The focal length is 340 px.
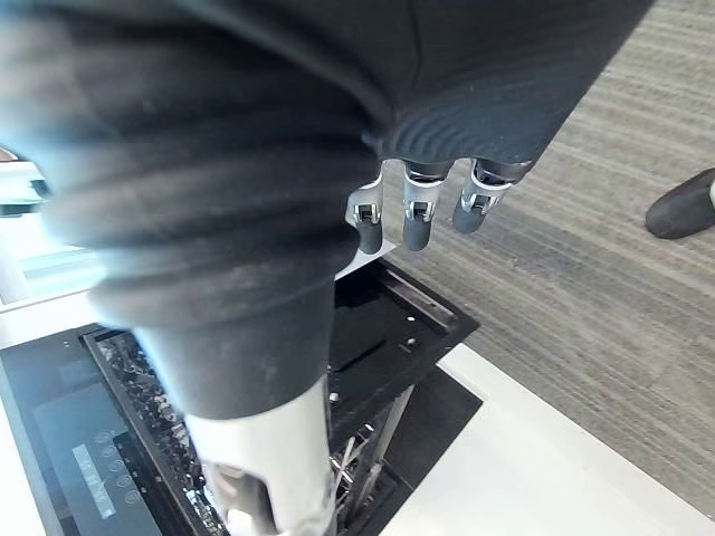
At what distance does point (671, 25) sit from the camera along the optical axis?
439mm

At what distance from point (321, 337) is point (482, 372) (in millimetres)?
719

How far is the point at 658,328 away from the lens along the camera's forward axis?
1.896 feet

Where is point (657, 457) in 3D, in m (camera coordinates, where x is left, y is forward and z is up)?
(-0.587, 0.630, -0.335)

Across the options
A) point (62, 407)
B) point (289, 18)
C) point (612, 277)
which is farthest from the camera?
point (612, 277)

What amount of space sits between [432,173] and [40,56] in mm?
130

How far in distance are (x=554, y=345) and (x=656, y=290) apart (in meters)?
0.204

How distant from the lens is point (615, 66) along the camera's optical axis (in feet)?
1.626

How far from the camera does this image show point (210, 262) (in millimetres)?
48

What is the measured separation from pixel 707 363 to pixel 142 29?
0.819 metres

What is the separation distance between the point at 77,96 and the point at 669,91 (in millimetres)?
695

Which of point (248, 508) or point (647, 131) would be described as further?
point (647, 131)

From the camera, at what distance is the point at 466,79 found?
0.064m

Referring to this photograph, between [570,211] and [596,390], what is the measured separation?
0.365m

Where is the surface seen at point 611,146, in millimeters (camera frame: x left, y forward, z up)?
(-421, 537, 215)

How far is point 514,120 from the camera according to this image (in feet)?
0.281

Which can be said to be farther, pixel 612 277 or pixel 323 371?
pixel 612 277

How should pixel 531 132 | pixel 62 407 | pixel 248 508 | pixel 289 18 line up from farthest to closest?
pixel 62 407 > pixel 531 132 > pixel 248 508 > pixel 289 18

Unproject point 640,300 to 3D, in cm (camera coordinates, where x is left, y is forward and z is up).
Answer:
(-50.6, 58.2, -3.4)

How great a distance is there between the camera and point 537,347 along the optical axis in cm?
73.0

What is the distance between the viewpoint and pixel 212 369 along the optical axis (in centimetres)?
5.3

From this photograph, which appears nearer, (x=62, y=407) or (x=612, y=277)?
(x=62, y=407)

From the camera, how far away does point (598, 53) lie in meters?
0.066
